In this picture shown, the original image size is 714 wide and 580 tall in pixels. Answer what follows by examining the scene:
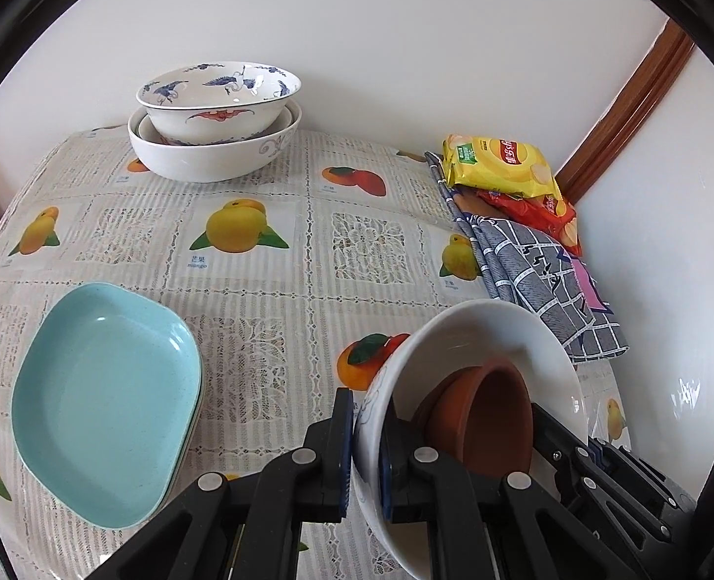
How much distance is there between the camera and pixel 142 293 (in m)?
0.20

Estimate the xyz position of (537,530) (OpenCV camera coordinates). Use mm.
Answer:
(40, 52, 42)

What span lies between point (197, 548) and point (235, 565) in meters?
0.01

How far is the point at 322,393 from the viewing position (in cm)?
20.4

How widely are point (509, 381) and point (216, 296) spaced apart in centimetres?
20.7

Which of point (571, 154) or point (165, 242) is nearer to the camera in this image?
point (165, 242)

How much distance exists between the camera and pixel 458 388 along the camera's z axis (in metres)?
0.10

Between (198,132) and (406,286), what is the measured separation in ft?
0.81

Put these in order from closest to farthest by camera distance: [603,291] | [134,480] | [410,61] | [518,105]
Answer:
[134,480] → [410,61] → [518,105] → [603,291]

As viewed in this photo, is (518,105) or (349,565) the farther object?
(518,105)

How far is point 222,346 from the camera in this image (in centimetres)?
19.8

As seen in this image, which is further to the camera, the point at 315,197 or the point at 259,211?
the point at 315,197

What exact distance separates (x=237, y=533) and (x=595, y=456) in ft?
0.52

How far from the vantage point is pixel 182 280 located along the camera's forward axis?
21.6cm

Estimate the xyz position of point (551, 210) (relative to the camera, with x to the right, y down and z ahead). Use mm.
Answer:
(313, -137, 409)

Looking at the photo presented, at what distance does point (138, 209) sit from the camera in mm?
235

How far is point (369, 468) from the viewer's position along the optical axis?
0.250ft

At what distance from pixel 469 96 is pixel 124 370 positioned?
1.836 ft

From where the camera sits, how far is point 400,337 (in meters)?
0.25

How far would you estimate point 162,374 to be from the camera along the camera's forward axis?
162 mm

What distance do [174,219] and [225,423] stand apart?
189 mm

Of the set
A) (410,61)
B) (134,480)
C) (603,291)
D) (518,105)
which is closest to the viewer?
(134,480)

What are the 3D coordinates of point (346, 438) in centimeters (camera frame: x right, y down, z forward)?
(-0.3, 4.5, 8.4)
